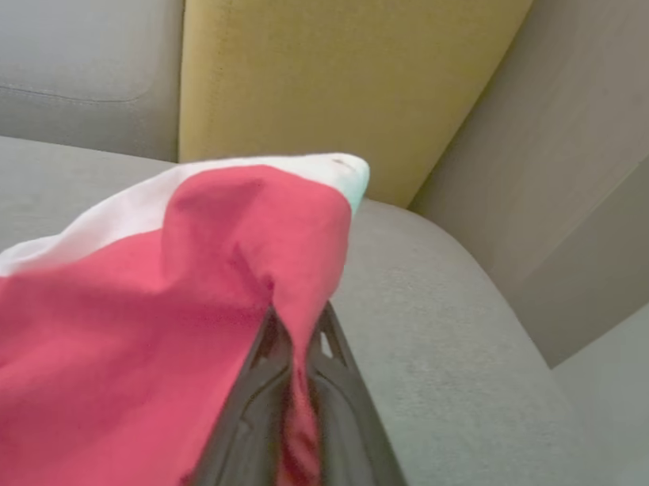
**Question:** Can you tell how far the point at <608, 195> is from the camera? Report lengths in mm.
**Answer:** 342 millimetres

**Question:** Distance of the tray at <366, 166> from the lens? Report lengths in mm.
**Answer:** can't see any tray

